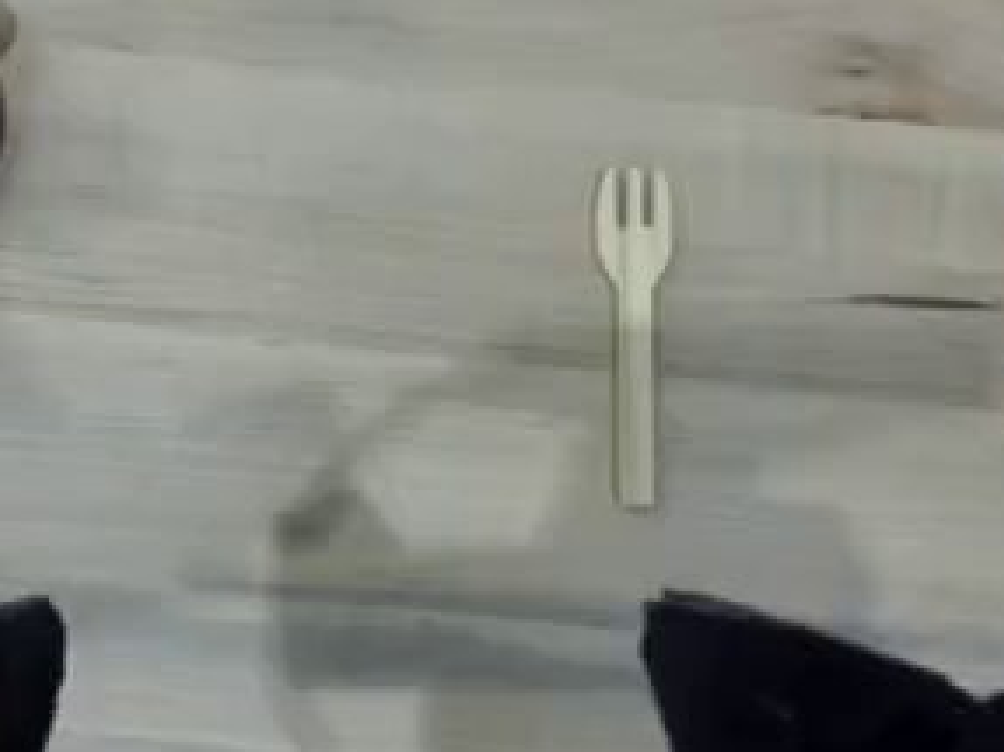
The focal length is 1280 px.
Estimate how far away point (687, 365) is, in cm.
43.5
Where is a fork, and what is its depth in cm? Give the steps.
Location: (634, 323)
Opposite edges: (633, 169), (633, 508)
Size in pixels = 508 - 169 = 339 px
Physical size ≈ 11.4 cm
Distance from the camera = focal length · physical size / size in pixels = 1280 · 11.4 / 339 = 43.0 cm
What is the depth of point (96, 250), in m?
0.439
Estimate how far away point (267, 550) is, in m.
0.447
